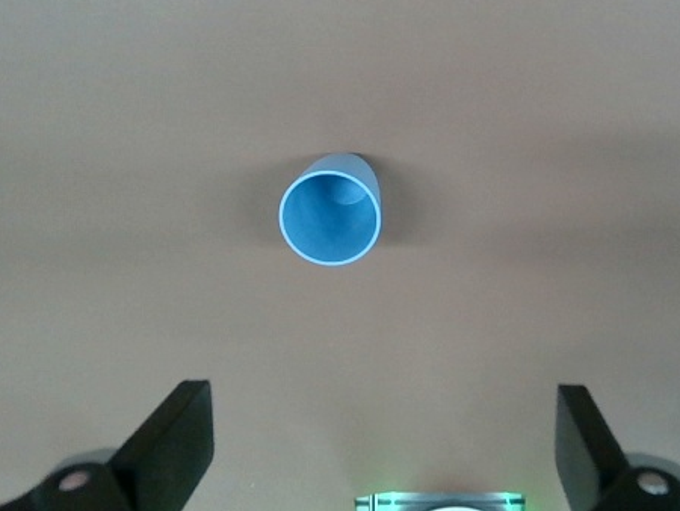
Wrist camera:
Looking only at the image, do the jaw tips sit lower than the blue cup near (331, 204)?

Yes.

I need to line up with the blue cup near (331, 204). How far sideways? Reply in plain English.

Measured sideways from the fingers, the position of the blue cup near (331, 204) is 2.9 inches to the left.

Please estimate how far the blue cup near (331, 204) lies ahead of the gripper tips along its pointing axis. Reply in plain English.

Ignoring sideways offset, the blue cup near (331, 204) is ahead of the fingertips along the gripper's pointing direction by 15.0 inches.

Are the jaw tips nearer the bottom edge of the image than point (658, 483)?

No.

